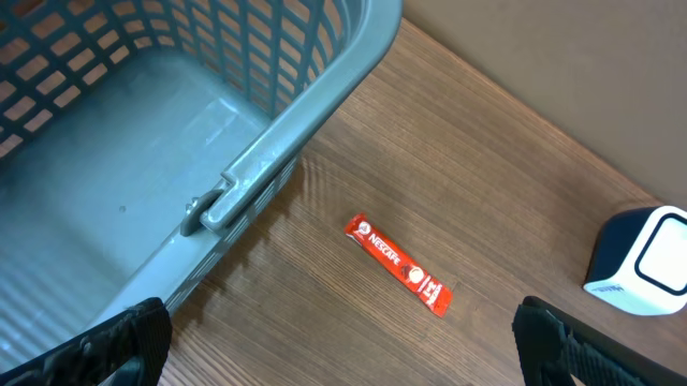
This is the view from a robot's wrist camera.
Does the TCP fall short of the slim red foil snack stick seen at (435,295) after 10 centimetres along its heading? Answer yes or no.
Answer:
Yes.
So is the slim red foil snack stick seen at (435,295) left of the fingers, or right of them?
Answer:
I'd say right.
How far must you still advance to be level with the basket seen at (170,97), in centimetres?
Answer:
Approx. 35.3 centimetres.
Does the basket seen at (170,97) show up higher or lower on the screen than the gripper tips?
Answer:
In the camera image, the basket seen at (170,97) appears higher than the gripper tips.
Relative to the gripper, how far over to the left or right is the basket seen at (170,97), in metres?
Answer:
0.209 metres left or so.
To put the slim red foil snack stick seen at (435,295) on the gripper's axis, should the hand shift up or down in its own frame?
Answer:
Move the gripper down.
